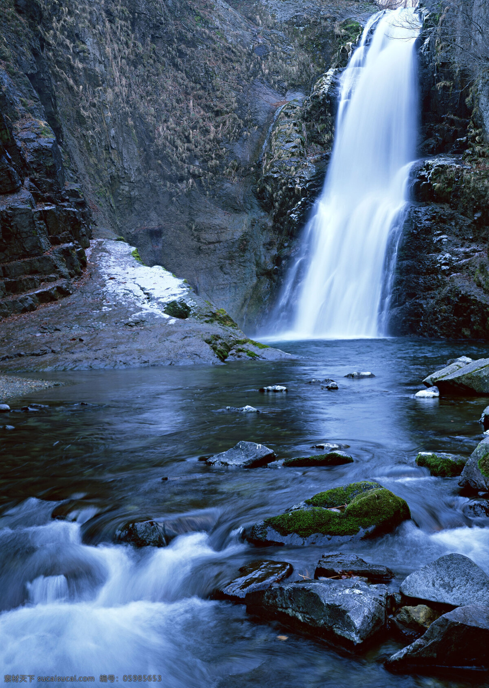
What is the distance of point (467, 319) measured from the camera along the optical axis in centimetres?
2009

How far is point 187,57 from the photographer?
33562mm

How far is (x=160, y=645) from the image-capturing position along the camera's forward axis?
2.65 m

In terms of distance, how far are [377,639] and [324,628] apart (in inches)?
10.5

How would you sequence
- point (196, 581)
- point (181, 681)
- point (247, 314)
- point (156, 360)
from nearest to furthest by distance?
point (181, 681)
point (196, 581)
point (156, 360)
point (247, 314)

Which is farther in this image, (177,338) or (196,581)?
(177,338)

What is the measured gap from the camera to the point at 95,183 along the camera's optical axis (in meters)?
27.7

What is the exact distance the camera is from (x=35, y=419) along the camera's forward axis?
298 inches

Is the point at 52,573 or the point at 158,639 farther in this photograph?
the point at 52,573

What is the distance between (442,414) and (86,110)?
27.9m

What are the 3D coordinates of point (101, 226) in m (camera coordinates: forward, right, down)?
(26.08, -8.04, -6.62)

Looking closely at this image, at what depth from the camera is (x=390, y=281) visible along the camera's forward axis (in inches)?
909

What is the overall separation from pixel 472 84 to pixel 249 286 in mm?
16223

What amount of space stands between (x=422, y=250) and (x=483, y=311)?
4.64 m

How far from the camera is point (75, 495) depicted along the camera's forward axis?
448cm

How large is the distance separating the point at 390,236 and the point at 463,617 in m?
23.3

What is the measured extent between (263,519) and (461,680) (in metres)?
1.93

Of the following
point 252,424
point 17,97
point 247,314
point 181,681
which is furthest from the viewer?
point 247,314

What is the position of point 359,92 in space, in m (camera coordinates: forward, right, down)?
(29.41, 7.29, -15.95)

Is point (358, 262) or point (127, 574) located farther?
point (358, 262)

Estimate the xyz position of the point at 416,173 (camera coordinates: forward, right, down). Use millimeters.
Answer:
(24266, 8994, -8908)

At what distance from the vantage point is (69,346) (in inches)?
576

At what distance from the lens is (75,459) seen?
557 centimetres
